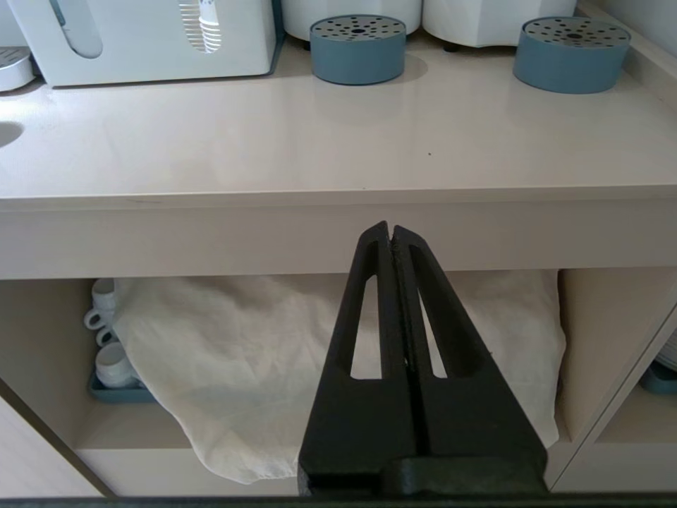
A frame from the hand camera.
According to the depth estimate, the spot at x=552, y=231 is 41.6 cm from the camera.
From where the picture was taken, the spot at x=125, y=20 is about 53.7 cm away.
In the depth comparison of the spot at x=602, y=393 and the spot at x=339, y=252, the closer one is the spot at x=339, y=252.
